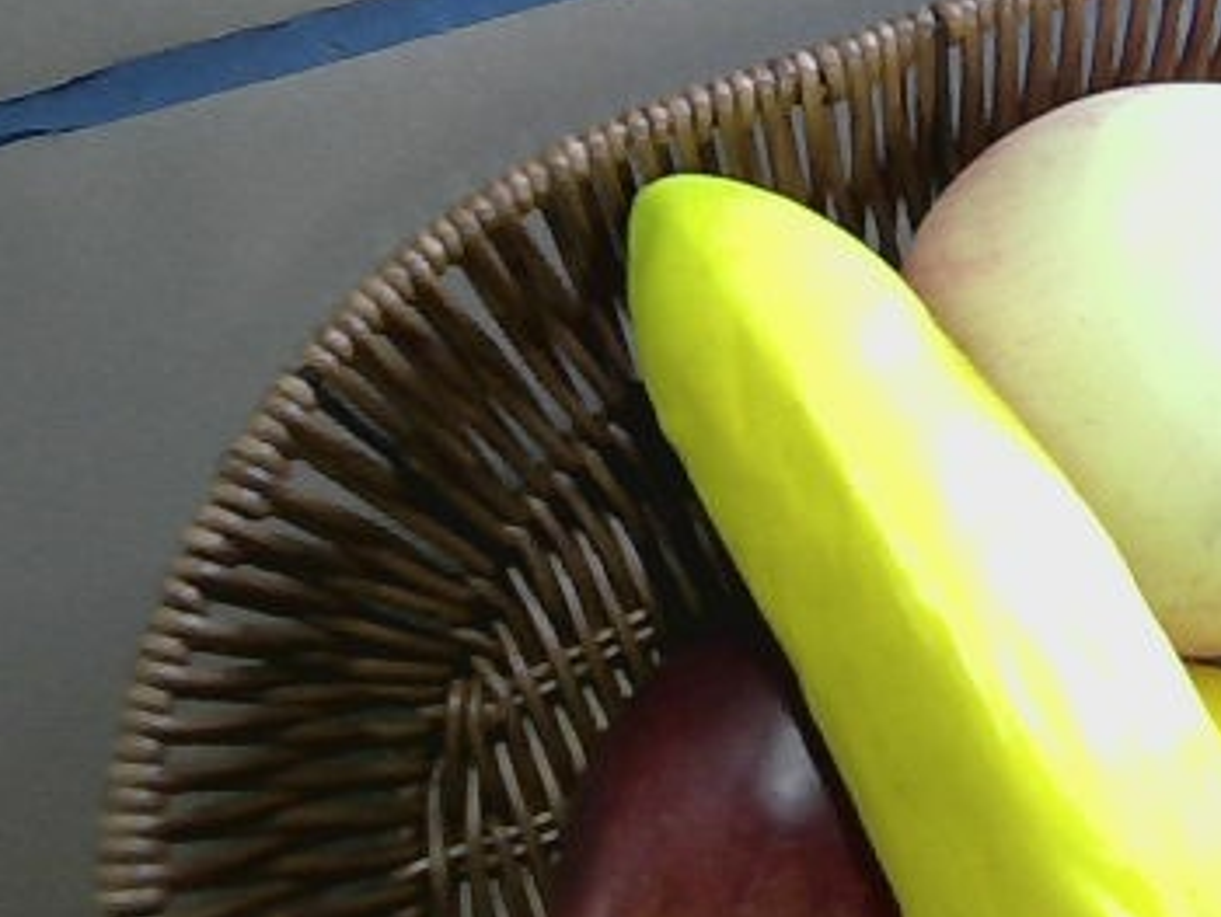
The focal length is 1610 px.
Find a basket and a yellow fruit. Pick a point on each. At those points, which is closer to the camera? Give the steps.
Basket: at (448, 545), depth ≈ 25.0 cm
Yellow fruit: at (1100, 887), depth ≈ 16.5 cm
Depths: 16.5 < 25.0
Answer: yellow fruit
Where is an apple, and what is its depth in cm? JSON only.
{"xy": [1201, 277], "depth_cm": 20.6}
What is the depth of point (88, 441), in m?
0.263
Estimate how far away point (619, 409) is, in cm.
25.8
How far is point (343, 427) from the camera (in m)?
0.230
